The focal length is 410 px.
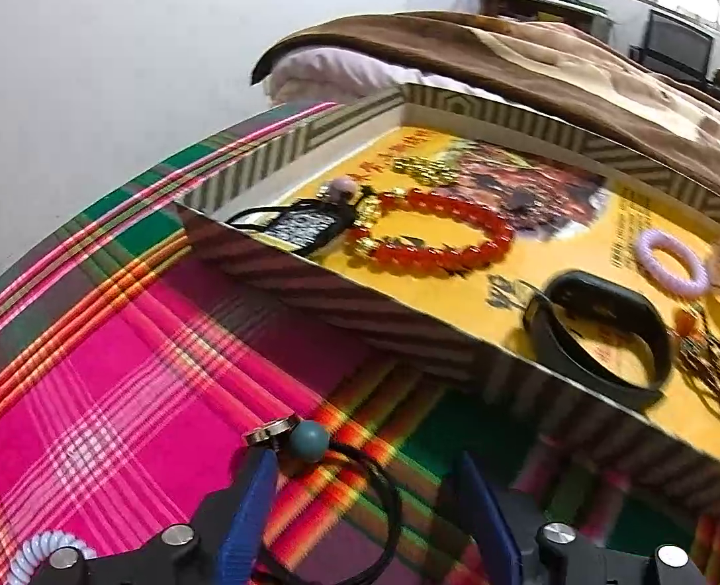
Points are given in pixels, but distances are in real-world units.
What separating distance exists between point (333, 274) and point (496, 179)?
161 millimetres

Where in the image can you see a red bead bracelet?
(434, 239)

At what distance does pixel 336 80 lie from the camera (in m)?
0.641

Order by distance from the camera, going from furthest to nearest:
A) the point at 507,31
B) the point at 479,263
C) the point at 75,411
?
1. the point at 507,31
2. the point at 479,263
3. the point at 75,411

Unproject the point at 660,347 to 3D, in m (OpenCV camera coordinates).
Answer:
(0.124, 0.018, 0.134)

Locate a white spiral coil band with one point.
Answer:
(37,561)

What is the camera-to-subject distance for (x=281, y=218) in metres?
0.216

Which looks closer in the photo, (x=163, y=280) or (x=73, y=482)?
(x=73, y=482)

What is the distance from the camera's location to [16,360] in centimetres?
15.2

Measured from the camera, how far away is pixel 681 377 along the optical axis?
134 mm

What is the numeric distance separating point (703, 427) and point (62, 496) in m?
0.255

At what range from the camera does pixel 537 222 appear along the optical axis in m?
0.207

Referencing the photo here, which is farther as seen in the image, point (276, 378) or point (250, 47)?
point (250, 47)

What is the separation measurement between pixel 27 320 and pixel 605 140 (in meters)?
0.389

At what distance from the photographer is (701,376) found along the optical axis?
5.20 inches

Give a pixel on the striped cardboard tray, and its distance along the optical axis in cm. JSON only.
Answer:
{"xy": [401, 325], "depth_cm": 12.9}

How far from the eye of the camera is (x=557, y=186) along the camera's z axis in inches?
9.52

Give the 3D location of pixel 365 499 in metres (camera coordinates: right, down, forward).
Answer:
(0.002, 0.062, 0.111)

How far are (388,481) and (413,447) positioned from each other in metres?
0.014

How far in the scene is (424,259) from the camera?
0.581 feet

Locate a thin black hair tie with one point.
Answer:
(361, 531)

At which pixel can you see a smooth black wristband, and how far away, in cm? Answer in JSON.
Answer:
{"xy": [599, 331], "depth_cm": 15.2}

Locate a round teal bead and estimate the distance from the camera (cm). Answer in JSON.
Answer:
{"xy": [310, 439], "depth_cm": 11.5}
